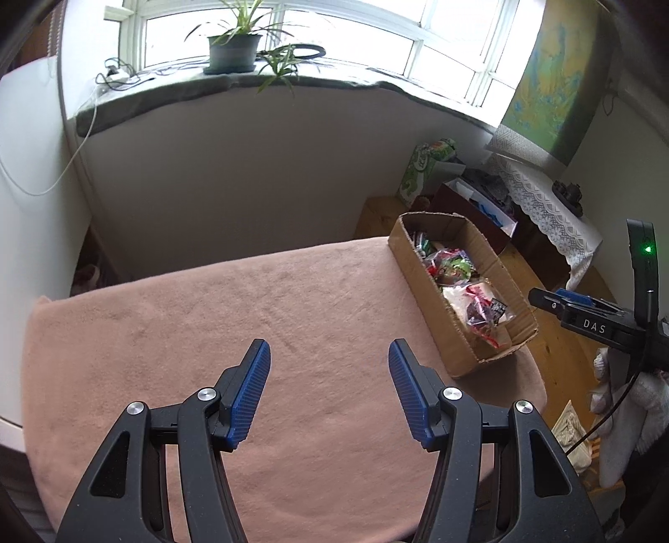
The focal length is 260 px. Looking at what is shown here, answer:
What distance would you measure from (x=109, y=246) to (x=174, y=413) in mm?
874

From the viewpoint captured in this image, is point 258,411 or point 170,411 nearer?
point 170,411

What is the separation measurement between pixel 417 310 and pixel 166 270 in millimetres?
858

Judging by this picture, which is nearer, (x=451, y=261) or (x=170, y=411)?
(x=170, y=411)

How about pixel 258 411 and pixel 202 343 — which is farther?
pixel 202 343

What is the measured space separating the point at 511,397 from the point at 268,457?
344 millimetres

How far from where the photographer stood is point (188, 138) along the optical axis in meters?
0.508

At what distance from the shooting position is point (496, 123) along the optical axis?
826mm

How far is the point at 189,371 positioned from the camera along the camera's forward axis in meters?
0.245

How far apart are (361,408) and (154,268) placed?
85.9 cm

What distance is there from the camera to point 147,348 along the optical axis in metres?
0.244

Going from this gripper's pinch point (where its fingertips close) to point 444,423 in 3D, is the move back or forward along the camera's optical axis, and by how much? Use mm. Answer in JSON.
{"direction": "back", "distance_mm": 66}

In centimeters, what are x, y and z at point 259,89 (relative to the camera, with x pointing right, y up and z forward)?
(-14.8, 39.9, 42.2)

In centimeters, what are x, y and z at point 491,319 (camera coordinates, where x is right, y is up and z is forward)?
(20.3, -5.2, 27.5)

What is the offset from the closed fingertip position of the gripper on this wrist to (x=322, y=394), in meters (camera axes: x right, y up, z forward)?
(-0.008, -0.094, 0.133)

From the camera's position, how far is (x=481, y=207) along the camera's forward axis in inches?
32.90

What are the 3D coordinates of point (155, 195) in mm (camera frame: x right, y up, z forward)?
(-493, 234, 581)

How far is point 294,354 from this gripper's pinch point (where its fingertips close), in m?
0.170

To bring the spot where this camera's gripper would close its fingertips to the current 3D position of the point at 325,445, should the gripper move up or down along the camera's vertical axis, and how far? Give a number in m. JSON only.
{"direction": "down", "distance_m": 0.139}

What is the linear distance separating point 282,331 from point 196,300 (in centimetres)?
12.0

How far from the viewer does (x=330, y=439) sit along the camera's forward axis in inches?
9.12

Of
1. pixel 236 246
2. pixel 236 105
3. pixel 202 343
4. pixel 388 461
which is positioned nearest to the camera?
pixel 388 461

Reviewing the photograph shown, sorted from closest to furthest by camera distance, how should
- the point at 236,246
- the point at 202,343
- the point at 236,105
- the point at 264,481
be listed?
the point at 264,481
the point at 202,343
the point at 236,105
the point at 236,246

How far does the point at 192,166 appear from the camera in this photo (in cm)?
57.8

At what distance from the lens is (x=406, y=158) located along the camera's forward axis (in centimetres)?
86.1

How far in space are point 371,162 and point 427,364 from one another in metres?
0.730

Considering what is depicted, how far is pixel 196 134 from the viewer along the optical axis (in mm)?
511
